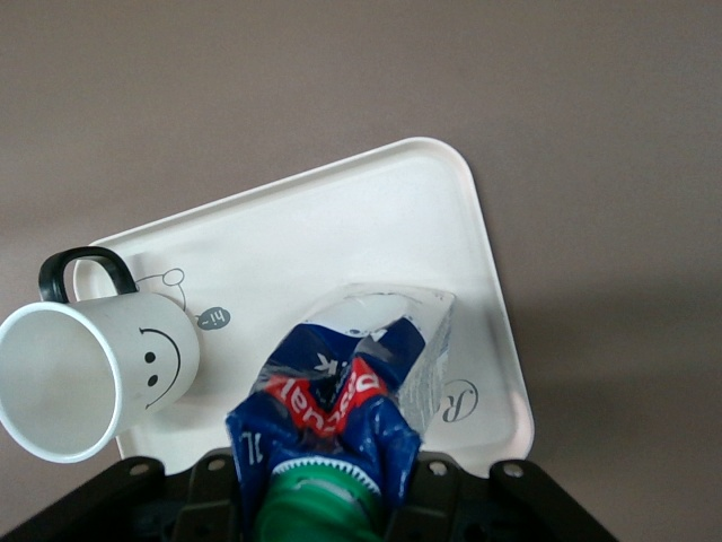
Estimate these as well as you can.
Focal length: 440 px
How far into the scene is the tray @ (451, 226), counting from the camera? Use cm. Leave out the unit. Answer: 27.6
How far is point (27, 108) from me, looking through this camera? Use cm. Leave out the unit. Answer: 34.5
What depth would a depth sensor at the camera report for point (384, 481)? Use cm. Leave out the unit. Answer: 10.7
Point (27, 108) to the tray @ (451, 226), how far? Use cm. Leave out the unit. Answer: 34.6
